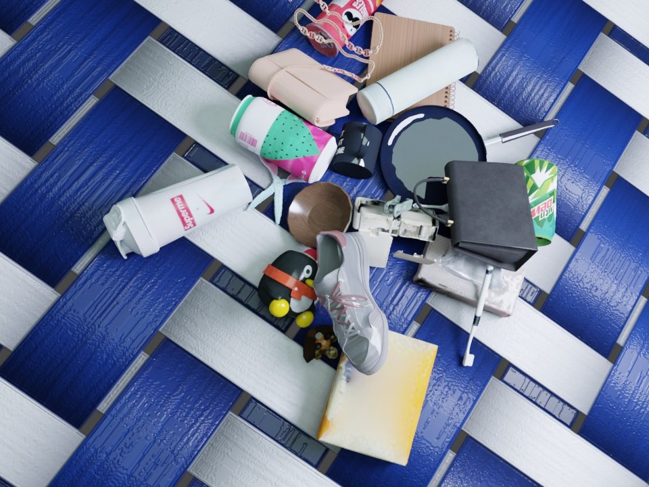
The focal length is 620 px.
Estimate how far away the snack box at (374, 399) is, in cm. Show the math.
Edge pixels: (397, 332), (361, 454)
Actual size parallel to the image plane ≈ 20.2 cm
Size in pixels = √((397 − 361)² + (454 − 332)²) = 127 px
Distance from the camera = focal length × actual size / size in pixels = 620 × 20.2 / 127 = 98.6 cm
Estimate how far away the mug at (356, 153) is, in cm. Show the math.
Edge pixels: (367, 123), (349, 177)
Actual size parallel to the image plane ≈ 9.9 cm
Size in pixels = √((367 − 349)² + (177 − 123)²) = 57 px
Distance from the camera = focal length × actual size / size in pixels = 620 × 9.9 / 57 = 107.7 cm
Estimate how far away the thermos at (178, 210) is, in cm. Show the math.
Edge pixels: (111, 239), (246, 180)
Actual size parallel to the image plane ≈ 23.5 cm
Size in pixels = √((246 − 111)² + (239 − 180)²) = 147 px
Distance from the camera = focal length × actual size / size in pixels = 620 × 23.5 / 147 = 99.1 cm
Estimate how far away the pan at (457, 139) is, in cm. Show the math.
Edge pixels: (378, 166), (557, 121)
Actual size parallel to the image plane ≈ 33.8 cm
Size in pixels = √((557 − 378)² + (166 − 121)²) = 185 px
Distance from the camera = focal length × actual size / size in pixels = 620 × 33.8 / 185 = 113.3 cm
